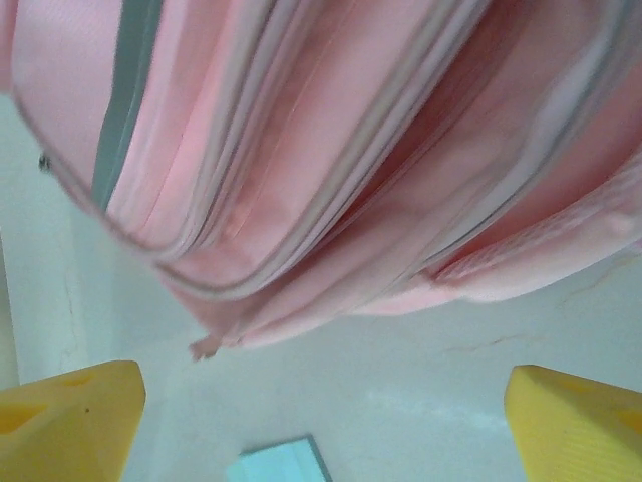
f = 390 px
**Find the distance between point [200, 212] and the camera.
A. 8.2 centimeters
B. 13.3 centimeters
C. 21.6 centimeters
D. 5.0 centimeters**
B

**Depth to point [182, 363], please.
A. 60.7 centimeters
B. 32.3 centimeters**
B

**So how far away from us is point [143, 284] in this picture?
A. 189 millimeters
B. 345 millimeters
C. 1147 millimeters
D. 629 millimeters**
B

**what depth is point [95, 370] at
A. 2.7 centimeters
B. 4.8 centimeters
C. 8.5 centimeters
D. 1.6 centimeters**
C

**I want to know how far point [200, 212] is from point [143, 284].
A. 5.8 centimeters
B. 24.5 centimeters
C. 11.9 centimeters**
B

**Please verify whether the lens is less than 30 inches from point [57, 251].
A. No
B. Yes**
B

